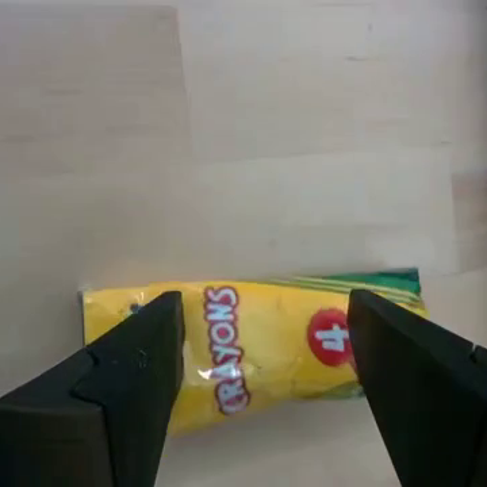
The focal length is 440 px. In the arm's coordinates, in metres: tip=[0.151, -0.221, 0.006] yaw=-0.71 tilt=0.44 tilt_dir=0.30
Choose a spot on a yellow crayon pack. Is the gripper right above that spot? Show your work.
Yellow crayon pack: pixel (256, 355)
Spot straight below the gripper: (267, 311)
Gap right in the picture: about -0.004 m
Gap up in the picture: about -0.011 m
Picture right, in the arm's axes = (cos(yaw), sin(yaw)) = (cos(-0.71), sin(-0.71)) = (0.758, -0.652)
Picture up, in the arm's axes = (-sin(yaw), cos(yaw)) = (0.652, 0.758)
Move = gap right * picture right + gap up * picture up = -0.004 * (0.758, -0.652) + (-0.011) * (0.652, 0.758) = (-0.010, -0.006) m
Target = tip + move = (0.151, -0.221) + (-0.010, -0.006) = (0.141, -0.227) m
Distance to move = sqrt((-0.010)^2 + (-0.006)^2) = 0.012 m
Lined up (within 0.02 m)? 0.012 < 0.02, so yes
